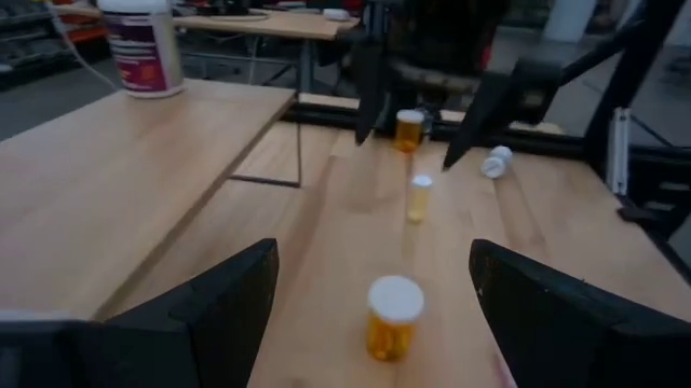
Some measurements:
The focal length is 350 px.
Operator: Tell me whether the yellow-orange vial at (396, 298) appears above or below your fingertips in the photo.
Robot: below
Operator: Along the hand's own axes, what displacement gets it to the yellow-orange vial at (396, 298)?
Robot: right: 2.9 centimeters, down: 11.8 centimeters, forward: 14.3 centimeters
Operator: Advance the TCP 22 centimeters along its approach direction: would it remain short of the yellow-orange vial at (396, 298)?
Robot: no
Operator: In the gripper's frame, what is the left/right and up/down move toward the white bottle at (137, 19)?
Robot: left: 22.1 centimeters, up: 10.5 centimeters
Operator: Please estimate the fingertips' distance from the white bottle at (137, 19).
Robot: 37.8 centimeters
